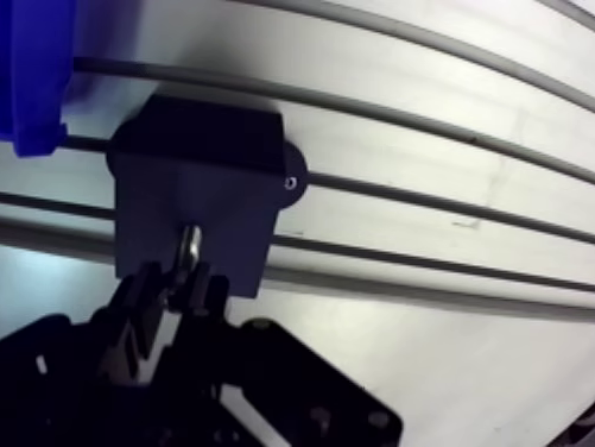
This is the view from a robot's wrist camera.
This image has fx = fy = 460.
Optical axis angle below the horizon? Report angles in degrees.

56 deg

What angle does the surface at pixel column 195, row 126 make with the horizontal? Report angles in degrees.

87 deg

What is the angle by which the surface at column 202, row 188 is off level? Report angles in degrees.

1 deg

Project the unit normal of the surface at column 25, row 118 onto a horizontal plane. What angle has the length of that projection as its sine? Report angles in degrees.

88 deg

